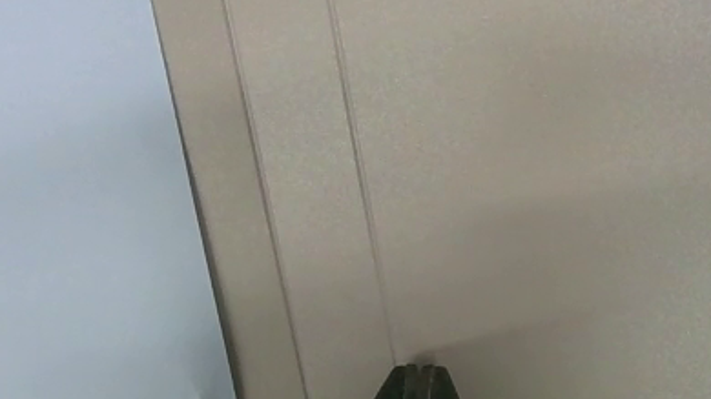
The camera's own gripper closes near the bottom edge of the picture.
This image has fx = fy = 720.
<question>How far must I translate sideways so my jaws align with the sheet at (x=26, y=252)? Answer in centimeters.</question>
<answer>Left by 8.5 cm.</answer>
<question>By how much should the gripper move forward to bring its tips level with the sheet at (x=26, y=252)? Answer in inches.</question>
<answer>1.0 in.</answer>
